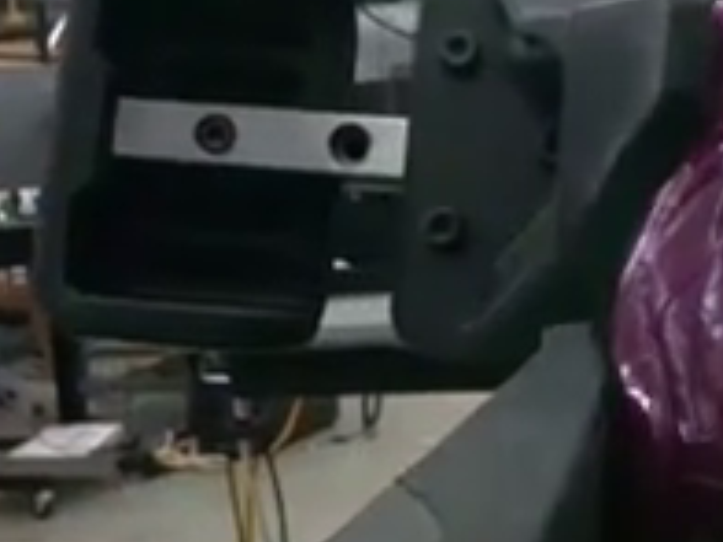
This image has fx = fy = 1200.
sensor-to-dark purple eggplant at (x=713, y=385) distance ... 0.3 feet
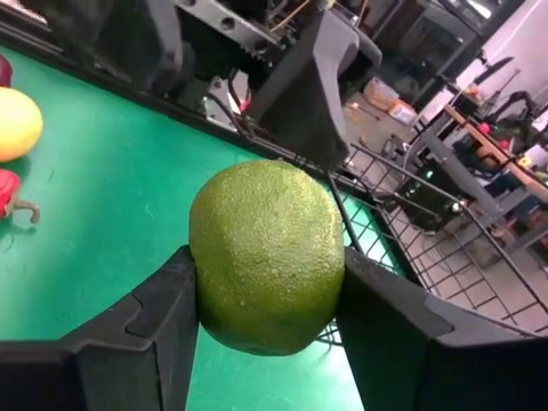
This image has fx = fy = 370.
sensor-to-surface at (x=172, y=119) distance ... 1.6 feet
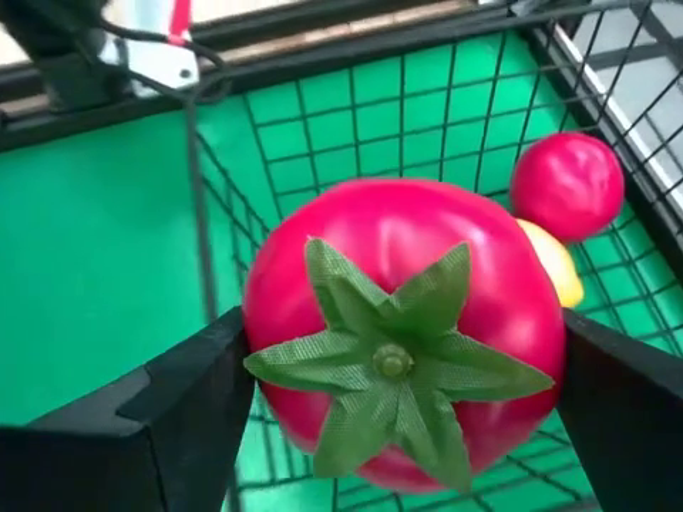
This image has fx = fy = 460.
sensor-to-red tomato at (x=404, y=334) distance ... 0.3 feet
